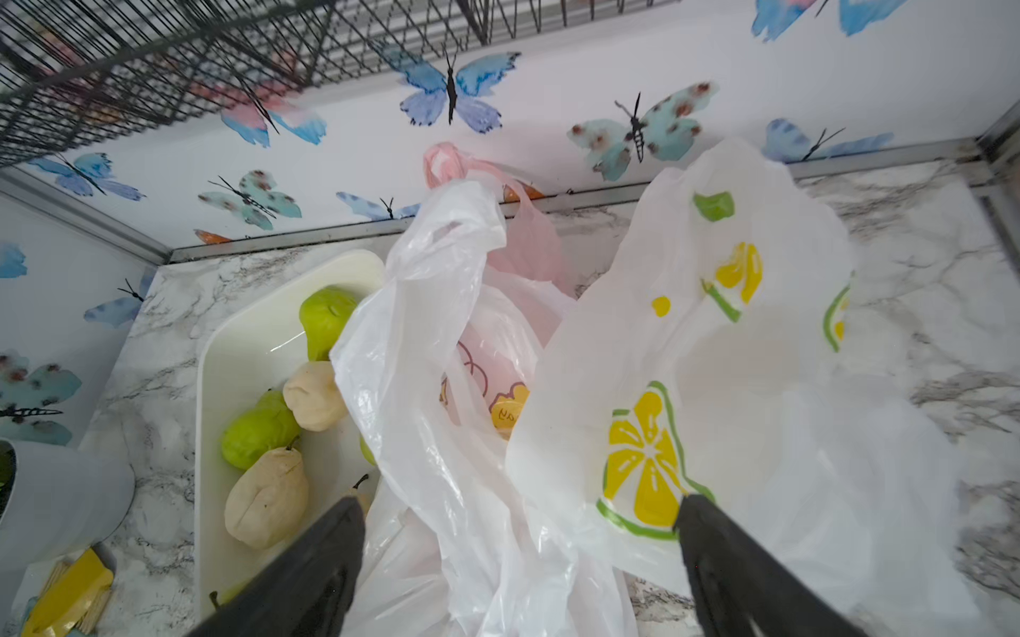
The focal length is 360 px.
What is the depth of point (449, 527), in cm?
19.1
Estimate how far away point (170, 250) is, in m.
0.638
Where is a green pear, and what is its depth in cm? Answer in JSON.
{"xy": [327, 308], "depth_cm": 40.0}
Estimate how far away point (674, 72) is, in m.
0.343
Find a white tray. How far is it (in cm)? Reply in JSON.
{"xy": [253, 354], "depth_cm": 45.4}
